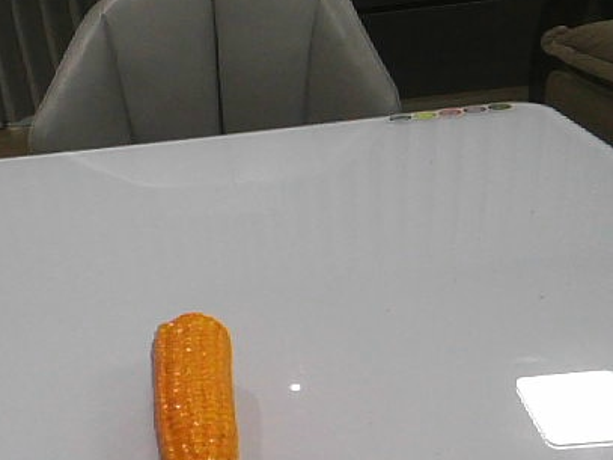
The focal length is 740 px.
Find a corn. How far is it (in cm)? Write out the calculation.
Location: (195, 423)
Edges: (156, 405), (233, 402)
Size in pixels = √((233 − 156)² + (405 − 402)²) = 77 px
Actual size ≈ 3.8 cm
Depth = focal length × actual size / size in pixels = 740 × 3.8 / 77 = 36.5 cm
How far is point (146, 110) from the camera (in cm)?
102.4
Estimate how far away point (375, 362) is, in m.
0.442
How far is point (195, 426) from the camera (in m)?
0.343
